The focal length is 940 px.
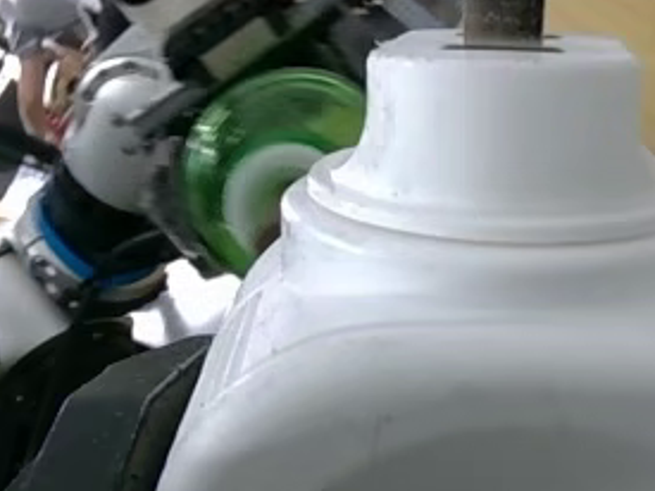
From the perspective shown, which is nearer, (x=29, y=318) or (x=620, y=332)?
(x=620, y=332)

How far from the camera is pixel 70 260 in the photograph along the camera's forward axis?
15.76 inches

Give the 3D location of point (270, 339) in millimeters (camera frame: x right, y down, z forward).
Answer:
(-4, 7, 72)

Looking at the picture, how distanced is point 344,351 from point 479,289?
0.035 ft

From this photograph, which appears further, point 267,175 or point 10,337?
point 10,337

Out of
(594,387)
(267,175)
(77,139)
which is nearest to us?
(594,387)

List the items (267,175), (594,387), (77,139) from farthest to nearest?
(77,139) → (267,175) → (594,387)

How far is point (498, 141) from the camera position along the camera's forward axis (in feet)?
0.223

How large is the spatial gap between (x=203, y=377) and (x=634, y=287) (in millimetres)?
36

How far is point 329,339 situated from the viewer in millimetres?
67

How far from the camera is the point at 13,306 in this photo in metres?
0.418

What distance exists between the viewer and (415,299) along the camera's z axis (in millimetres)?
68

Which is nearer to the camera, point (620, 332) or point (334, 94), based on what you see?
point (620, 332)

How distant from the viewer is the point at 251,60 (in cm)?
24.1

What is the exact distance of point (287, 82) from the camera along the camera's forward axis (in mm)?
220

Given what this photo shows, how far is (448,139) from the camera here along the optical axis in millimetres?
69

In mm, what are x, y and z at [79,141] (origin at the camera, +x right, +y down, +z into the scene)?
(-93, -39, 361)

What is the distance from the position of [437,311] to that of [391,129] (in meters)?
0.015

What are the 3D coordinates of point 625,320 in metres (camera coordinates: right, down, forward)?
(0.022, 0.005, 0.066)

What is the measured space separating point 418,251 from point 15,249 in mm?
379

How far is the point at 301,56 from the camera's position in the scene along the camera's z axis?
0.243 m

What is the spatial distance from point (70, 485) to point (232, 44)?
0.605 feet
